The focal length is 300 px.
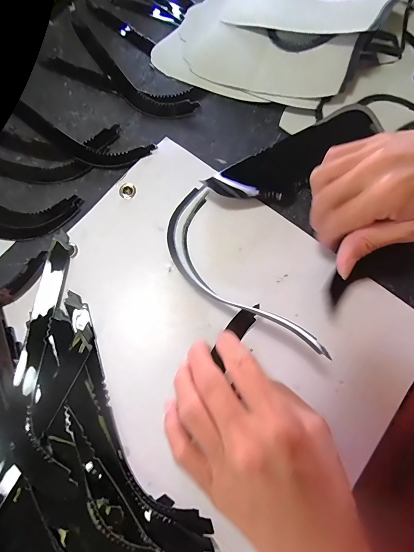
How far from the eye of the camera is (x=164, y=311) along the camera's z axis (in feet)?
0.86

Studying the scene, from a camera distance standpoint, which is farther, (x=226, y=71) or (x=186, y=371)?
(x=226, y=71)

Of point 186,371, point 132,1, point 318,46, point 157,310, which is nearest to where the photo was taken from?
point 186,371

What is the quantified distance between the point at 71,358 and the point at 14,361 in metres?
0.04

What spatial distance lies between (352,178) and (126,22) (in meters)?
0.36

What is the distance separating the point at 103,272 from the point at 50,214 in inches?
3.25

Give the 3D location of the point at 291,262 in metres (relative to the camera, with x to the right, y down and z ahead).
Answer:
(0.077, -0.013, 0.274)

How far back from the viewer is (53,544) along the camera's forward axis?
20.1 cm

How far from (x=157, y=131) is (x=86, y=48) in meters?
0.16

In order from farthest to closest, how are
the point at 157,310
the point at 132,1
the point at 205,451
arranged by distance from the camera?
1. the point at 132,1
2. the point at 157,310
3. the point at 205,451

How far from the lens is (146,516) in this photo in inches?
8.16

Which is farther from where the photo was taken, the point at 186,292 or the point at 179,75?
the point at 179,75

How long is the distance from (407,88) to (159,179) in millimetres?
282

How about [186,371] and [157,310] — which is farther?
[157,310]

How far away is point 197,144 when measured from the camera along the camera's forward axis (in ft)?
1.02

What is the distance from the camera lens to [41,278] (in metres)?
0.27

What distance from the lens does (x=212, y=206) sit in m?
0.29

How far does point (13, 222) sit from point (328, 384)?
12.63 inches

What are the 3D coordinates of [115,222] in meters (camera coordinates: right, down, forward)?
(-0.087, -0.051, 0.285)

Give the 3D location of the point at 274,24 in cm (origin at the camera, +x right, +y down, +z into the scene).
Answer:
(7.0, -26.0, 31.0)

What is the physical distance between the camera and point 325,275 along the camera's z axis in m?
0.27

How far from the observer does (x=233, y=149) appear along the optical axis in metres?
0.31

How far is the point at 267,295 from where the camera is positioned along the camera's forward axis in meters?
0.27
